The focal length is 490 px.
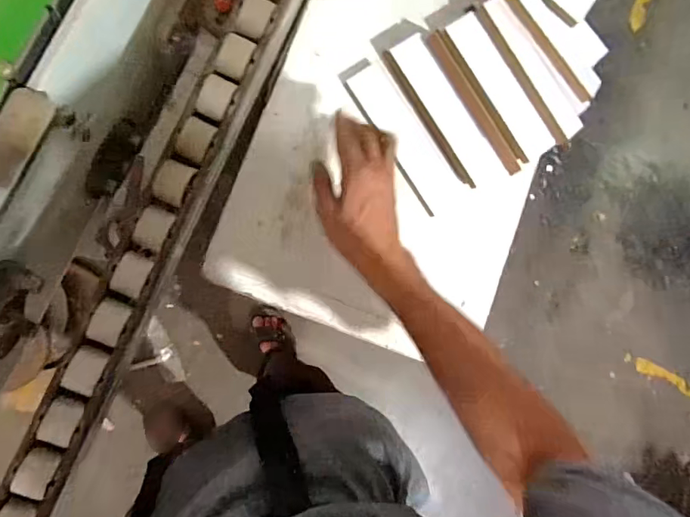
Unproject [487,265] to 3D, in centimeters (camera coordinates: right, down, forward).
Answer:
(17.5, 0.8, 61.8)

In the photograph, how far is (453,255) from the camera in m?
0.61

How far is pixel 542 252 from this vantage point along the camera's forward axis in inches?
62.63

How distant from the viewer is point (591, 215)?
1.59 metres

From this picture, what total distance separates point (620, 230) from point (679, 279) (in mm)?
260

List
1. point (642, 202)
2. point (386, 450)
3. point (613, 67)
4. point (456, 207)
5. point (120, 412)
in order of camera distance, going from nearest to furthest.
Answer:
point (386, 450) → point (456, 207) → point (120, 412) → point (642, 202) → point (613, 67)

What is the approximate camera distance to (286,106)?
1.855ft

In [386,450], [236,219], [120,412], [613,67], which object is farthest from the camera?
[613,67]

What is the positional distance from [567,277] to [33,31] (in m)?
1.60

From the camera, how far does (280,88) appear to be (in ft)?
1.85

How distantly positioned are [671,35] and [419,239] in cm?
149.0

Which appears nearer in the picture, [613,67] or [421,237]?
[421,237]

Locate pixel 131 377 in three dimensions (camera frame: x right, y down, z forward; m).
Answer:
(-0.528, 0.293, 1.192)

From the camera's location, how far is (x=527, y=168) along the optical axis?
0.61 m

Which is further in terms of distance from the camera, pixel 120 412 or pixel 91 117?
pixel 120 412

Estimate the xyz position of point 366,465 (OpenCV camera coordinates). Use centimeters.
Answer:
(1.7, 17.6, 42.4)

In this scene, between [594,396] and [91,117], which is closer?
[91,117]

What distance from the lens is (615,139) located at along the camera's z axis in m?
1.77

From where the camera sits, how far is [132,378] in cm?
119.4

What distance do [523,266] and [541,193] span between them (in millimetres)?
235

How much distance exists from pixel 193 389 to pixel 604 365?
4.243 ft

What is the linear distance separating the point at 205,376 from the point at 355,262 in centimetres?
94.8

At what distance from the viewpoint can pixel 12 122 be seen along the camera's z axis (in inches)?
14.61
